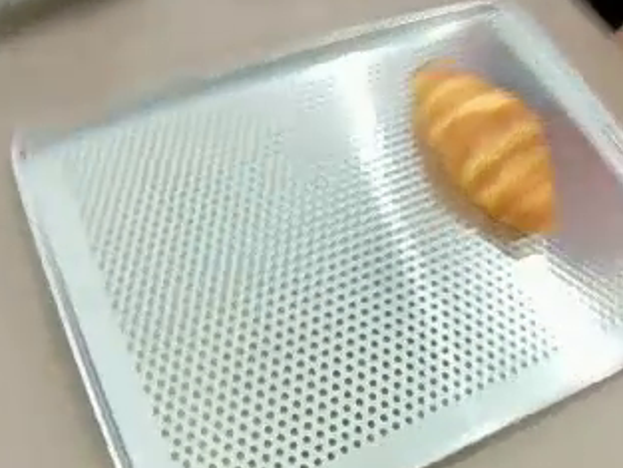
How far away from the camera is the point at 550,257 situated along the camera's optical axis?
0.456 meters

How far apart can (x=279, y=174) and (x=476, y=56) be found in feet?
0.637

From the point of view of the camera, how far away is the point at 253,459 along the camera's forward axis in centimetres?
37.7

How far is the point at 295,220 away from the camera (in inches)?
18.01

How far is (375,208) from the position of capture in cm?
46.5

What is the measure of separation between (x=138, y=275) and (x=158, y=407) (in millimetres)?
85

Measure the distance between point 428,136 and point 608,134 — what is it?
0.148m

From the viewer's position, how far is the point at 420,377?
0.407 meters

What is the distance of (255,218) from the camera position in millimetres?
456

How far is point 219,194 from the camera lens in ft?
1.523

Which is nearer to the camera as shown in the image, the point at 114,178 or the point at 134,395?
the point at 134,395

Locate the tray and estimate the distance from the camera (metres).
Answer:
(279, 299), 0.427 metres

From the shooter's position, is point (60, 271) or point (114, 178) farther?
point (114, 178)

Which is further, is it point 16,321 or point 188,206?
point 188,206

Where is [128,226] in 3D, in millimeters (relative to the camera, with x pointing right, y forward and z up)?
(-116, 448, 7)

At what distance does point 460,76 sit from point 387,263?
0.144 m

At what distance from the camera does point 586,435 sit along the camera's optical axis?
0.395 meters

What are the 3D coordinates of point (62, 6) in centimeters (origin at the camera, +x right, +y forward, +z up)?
(-20.5, 55.4, 19.0)
